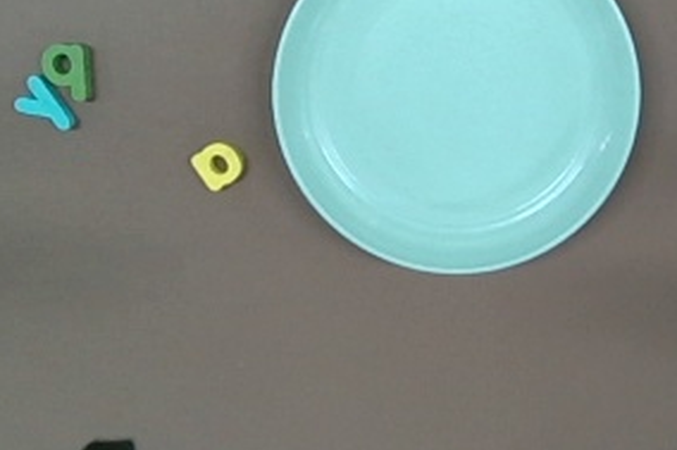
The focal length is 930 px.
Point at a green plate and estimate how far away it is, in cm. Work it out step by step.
Pixel: (458, 91)
Edges: (272, 94), (640, 94)
Size in pixels = 640 - 272 = 368 px
Actual size ≈ 19.9 cm
Depth = focal length * actual size / size in pixels = 930 * 19.9 / 368 = 50.3 cm
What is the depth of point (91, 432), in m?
0.570
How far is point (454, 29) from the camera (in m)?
0.512
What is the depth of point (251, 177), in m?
0.536
